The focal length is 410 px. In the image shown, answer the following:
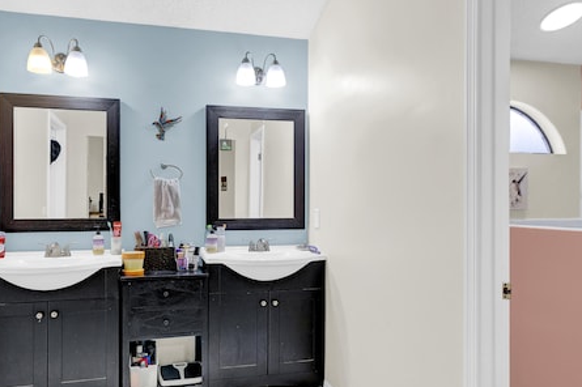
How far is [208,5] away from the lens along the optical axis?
2.70 m

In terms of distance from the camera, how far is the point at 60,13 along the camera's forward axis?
2.61 meters

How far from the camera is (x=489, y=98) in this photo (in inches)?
59.5

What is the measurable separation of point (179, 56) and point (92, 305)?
1.79m

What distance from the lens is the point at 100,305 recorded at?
2.24m

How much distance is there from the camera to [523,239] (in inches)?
94.7

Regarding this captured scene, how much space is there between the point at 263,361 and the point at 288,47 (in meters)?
2.25

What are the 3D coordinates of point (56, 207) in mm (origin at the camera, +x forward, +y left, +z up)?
(2573, 1564, -91)

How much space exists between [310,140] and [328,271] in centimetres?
98

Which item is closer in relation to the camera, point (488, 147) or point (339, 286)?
point (488, 147)

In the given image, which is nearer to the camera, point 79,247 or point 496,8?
point 496,8

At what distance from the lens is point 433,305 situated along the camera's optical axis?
5.61ft

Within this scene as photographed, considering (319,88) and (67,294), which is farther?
(319,88)

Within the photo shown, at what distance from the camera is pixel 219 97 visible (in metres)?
2.97

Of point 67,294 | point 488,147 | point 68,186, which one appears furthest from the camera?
point 68,186

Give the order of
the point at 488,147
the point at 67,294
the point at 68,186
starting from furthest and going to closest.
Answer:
the point at 68,186, the point at 67,294, the point at 488,147

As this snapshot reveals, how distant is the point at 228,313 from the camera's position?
2506 mm

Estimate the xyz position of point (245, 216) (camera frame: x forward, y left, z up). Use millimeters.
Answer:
(2977, 344, -171)

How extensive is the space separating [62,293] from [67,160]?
0.92 meters

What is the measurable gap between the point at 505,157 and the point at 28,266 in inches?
91.3

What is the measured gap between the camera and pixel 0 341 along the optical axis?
2.07 metres

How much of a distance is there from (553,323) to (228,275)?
5.77 ft

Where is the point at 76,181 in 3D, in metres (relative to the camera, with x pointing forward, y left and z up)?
(2.61, 1.44, 0.08)
